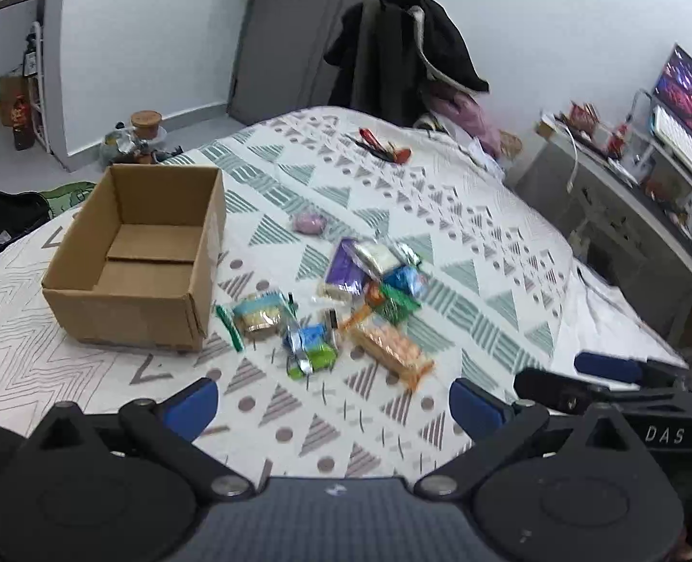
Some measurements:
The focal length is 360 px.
(1) how far behind the point at [390, 444], depth-wise, is the point at [127, 212]? A rough figure will do.
Solution: Around 0.10 meters deeper.
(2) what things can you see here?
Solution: an open cardboard box, a bunch of colorful snack-like packets, a patterned bed or cover, dark clothes, a cluttered desk and a black gripper.
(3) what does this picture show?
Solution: a black robot gripper with blue pads in front of a patterned cloth surface with an empty cardboard box and a small pile of shiny packets on it.
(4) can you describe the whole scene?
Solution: it's an indoor room seen from behind a black gripper, with a white cover patterned in green and grey-brown triangles and dots spread out ahead. an open, empty box sits on the left of it, next to a loose pile of colorful wrapped items. behind that there are dark clothes piled up by a white wall, and a cluttered desk with a lit screen is off to the right.
(5) Which is further into the scene, the point at [456, 73] or the point at [143, 259]?
Solution: Probably the point at [456, 73].
